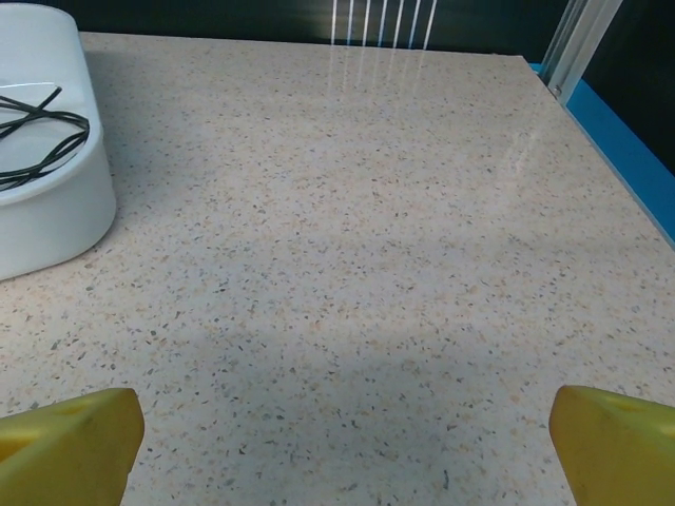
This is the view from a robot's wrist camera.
Prompt: camera to the spot at [451, 402] distance pls
Answer in centimetres. A rough figure will do. Digits only.
Response: 21

Prompt: Depth to the spot at [390, 490], please. Answer in centimetres. A rough figure will do. Digits only.
Response: 18

Prompt: Depth reading at the spot at [272, 286]? Answer in centimetres. A rough figure will do. Digits only.
Response: 24

